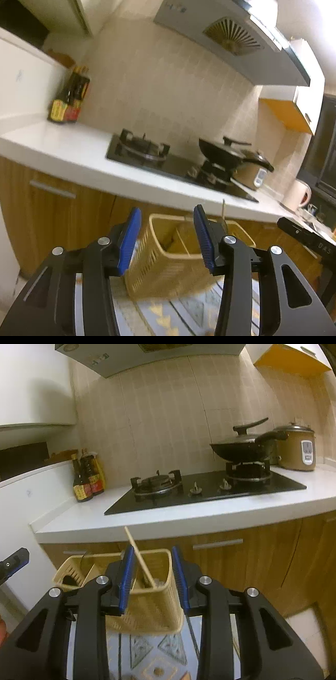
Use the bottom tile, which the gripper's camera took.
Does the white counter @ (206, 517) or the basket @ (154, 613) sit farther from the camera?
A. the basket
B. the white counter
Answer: B.
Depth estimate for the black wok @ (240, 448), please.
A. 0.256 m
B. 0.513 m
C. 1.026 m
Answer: B.
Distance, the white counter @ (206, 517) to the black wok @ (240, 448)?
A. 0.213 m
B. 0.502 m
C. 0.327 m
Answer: C.
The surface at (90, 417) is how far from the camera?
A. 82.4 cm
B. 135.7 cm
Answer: A.
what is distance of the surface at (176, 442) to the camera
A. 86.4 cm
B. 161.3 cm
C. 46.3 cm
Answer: A.
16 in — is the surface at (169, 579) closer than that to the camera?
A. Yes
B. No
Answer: A.
